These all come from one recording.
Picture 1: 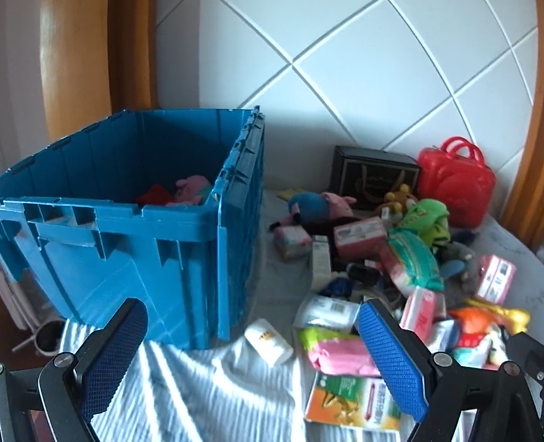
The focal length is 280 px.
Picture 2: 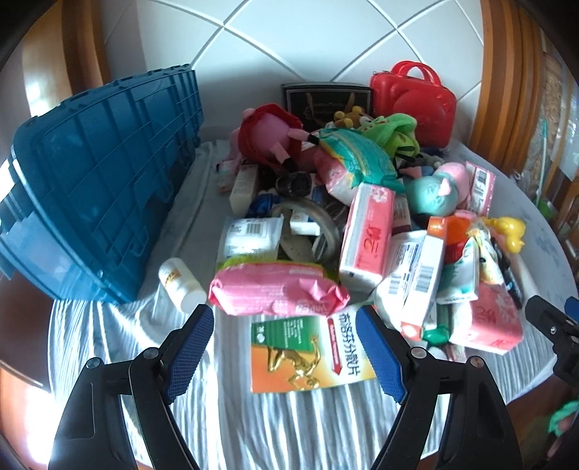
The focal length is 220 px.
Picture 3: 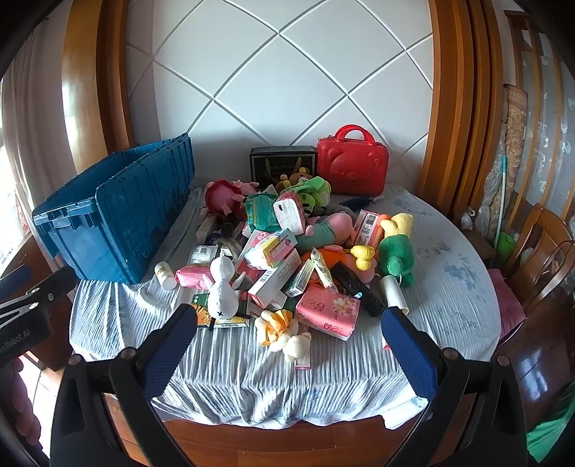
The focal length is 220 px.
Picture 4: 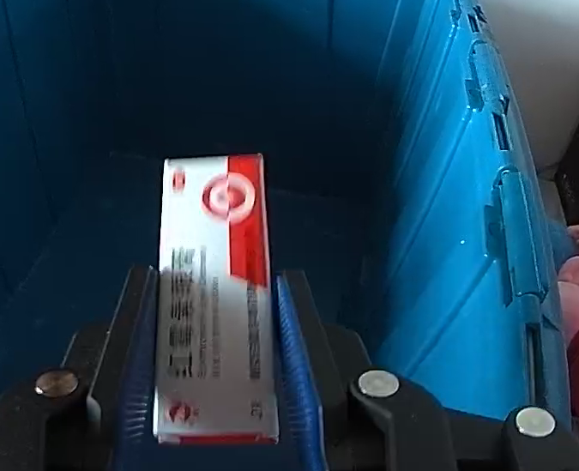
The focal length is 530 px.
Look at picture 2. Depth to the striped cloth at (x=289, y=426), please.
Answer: 0.182 m
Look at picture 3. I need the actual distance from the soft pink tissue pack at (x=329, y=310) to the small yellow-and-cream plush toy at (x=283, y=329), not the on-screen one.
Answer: 0.094 m
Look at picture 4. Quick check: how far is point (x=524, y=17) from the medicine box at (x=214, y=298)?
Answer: 0.621 m
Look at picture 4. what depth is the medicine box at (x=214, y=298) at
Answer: 0.119 m
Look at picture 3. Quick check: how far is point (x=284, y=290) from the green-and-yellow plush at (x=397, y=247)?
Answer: 0.281 m
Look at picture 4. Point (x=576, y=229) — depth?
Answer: 0.504 m
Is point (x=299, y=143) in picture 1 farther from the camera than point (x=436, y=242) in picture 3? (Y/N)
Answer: Y
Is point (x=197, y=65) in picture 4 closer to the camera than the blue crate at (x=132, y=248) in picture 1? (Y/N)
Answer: N
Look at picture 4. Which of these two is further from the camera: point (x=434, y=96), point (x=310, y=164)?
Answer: point (x=310, y=164)
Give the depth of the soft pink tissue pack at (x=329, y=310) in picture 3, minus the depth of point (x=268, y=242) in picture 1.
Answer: -0.303 m
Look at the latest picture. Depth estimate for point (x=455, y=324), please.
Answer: 0.214 m
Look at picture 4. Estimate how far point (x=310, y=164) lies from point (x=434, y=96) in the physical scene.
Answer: 0.256 m
